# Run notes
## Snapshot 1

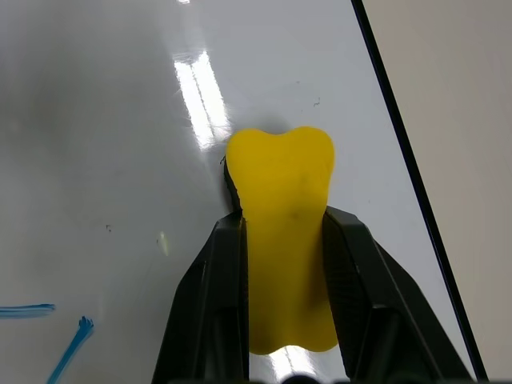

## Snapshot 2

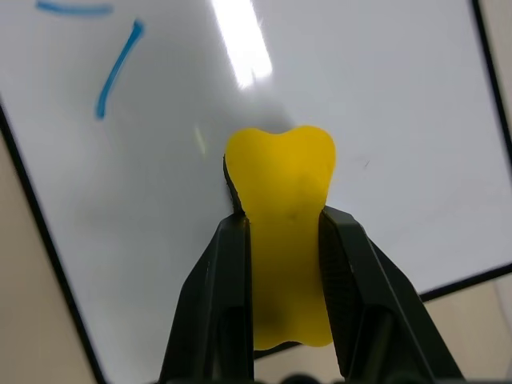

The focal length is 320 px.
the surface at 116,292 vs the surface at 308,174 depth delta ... 0.038 m
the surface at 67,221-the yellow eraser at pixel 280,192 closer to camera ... the yellow eraser at pixel 280,192
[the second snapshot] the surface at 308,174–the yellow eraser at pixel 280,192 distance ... 0.010 m
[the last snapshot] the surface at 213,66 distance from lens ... 0.124 m
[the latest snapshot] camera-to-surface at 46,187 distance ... 0.123 m
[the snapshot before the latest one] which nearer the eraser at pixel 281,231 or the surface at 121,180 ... the eraser at pixel 281,231
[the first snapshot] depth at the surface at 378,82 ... 0.128 m
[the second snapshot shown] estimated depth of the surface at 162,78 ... 0.123 m
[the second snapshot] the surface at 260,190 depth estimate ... 0.089 m
